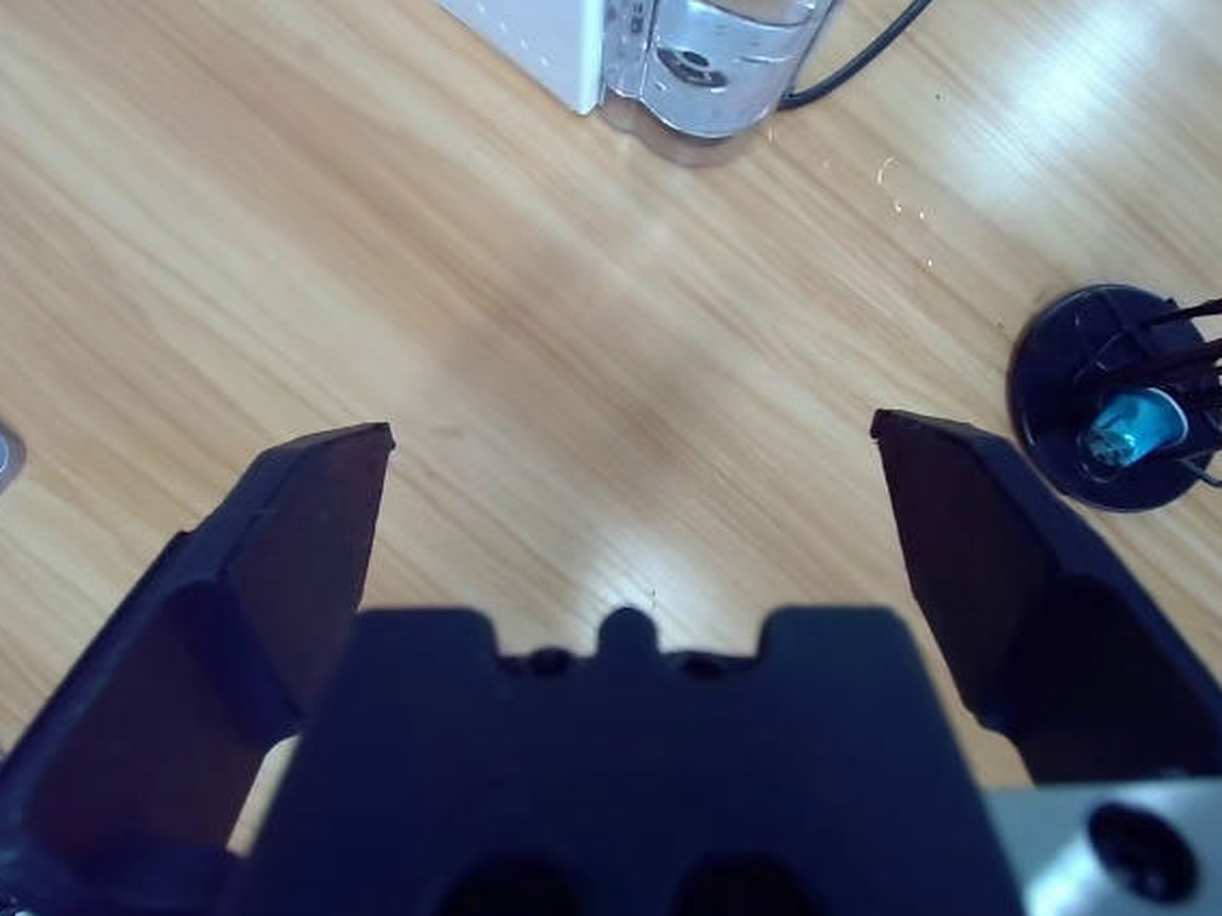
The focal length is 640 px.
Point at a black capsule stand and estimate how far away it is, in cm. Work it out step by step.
Position in the image: (1108, 341)
Edge pixels: (1150, 293), (1161, 502)
Span in the image = sqrt((1161 - 1150)^2 + (502 - 293)^2) = 209 px
Actual span ≈ 10.2 cm
Depth = focal length * actual span / span in the image = 640 * 10.2 / 209 = 31.2 cm
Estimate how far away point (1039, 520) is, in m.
0.08
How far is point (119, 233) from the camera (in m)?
0.28
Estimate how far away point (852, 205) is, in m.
0.31
